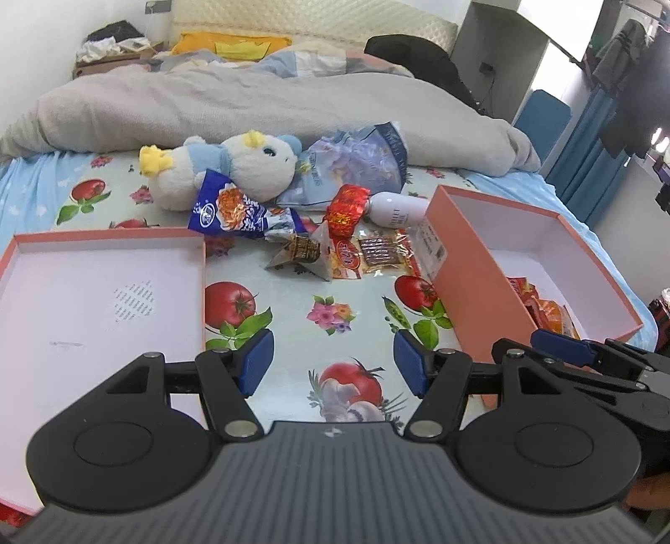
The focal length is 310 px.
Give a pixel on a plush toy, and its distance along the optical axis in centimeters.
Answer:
[235,167], 42.2 centimeters

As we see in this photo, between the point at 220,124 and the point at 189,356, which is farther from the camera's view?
the point at 220,124

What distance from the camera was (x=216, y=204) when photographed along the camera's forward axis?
0.375 m

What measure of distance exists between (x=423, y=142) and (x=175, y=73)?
64.9 centimetres

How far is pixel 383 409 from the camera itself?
30.1 cm

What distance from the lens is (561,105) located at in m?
1.378

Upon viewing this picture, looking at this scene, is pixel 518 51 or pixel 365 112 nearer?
pixel 365 112

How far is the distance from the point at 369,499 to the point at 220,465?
0.092 feet

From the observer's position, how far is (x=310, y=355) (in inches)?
12.94

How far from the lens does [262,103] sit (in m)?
0.638

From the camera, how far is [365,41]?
161.6cm

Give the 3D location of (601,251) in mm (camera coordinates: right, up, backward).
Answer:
(917, 41, -788)

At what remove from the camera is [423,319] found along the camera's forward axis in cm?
41.0

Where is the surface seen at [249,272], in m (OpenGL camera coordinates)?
(-0.110, -0.012, -0.395)

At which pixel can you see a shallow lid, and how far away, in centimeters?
(100, 293), 30.1 centimeters

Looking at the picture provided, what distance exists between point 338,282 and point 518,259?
41.6cm

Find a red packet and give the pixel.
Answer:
(346, 206)

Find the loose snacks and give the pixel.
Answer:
(335,246)

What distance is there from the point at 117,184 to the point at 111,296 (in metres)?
0.259

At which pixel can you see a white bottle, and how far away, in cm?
(397, 209), 50.2 cm

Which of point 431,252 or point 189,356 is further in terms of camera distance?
point 431,252

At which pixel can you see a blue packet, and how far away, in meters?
[228,211], 0.387 meters

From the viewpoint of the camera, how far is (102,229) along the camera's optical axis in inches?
12.91
